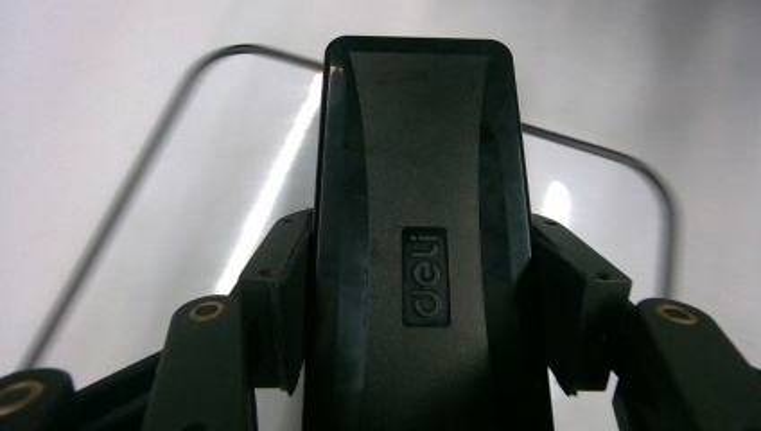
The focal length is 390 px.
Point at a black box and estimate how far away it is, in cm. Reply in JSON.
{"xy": [422, 234], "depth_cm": 8.0}
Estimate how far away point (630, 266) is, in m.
0.117
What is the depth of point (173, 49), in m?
0.145
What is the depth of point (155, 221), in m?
0.123
